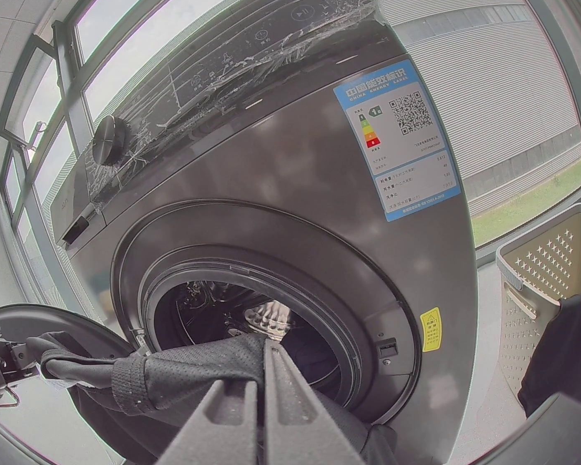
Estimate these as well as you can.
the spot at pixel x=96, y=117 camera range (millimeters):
1018
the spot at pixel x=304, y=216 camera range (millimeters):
177
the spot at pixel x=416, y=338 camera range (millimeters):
193
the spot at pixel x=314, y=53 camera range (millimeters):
134
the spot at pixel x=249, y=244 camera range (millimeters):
205
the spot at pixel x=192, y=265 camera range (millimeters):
221
